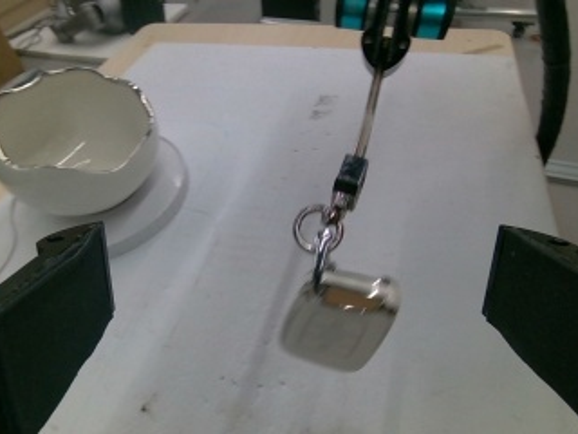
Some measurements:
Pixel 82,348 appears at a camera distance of 7 cm.
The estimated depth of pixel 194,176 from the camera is 38 cm.
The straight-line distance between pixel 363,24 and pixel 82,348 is 16 cm.
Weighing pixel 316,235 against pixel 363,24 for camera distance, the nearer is pixel 363,24.
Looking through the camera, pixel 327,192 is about 36 cm away.
